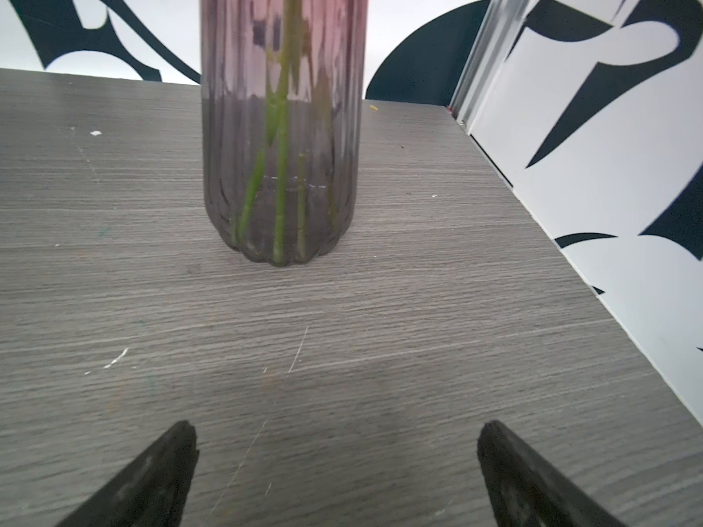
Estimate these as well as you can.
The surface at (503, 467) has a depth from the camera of 8.4 cm.
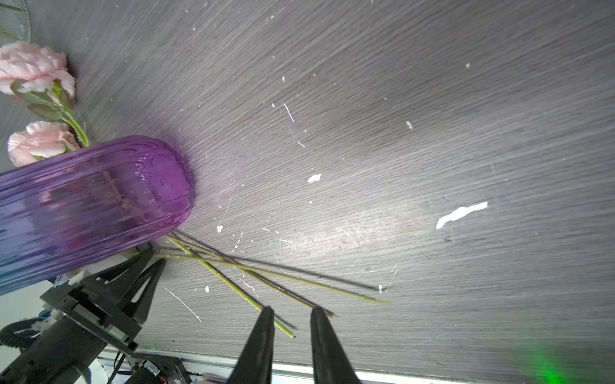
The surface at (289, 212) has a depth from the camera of 21.3 cm.
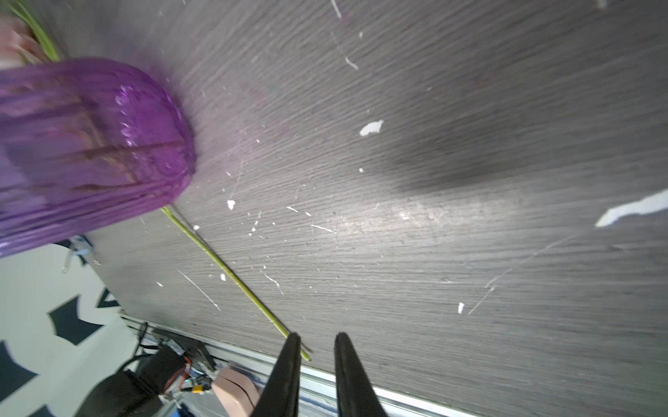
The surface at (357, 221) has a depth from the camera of 15.1 cm.
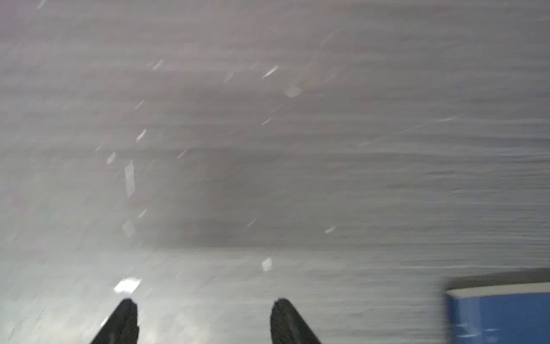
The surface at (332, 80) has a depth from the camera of 18.7 cm.
